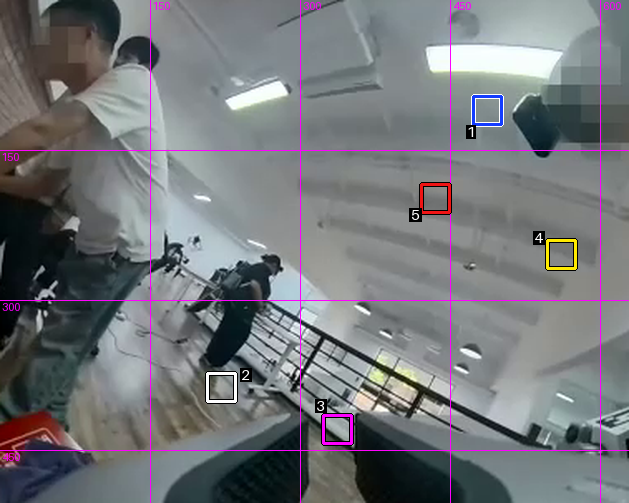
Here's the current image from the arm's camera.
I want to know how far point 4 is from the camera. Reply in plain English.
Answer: Roughly 2.74 m from the viewpoint.
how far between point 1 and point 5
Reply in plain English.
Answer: They're about 1.61 m apart.
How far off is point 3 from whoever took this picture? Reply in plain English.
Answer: The depth is 2.44 m.
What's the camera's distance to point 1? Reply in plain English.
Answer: Approximately 2.10 m.
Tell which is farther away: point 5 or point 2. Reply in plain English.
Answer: It would be point 5.
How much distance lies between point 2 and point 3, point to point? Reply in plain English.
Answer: They're about 1.42 m apart.
